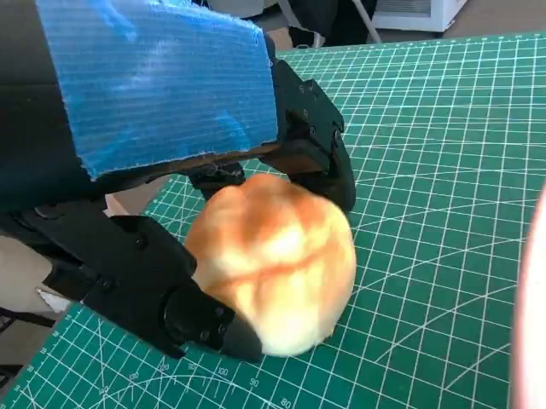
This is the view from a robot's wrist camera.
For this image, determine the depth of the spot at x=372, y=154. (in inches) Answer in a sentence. Looking through the camera, the spot at x=372, y=154 is about 7.7 in away.
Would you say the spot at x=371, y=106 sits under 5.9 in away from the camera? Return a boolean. false
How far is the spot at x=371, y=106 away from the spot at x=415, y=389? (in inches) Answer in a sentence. The direct distance between the spot at x=371, y=106 and the spot at x=415, y=389 works out to 6.7 in.
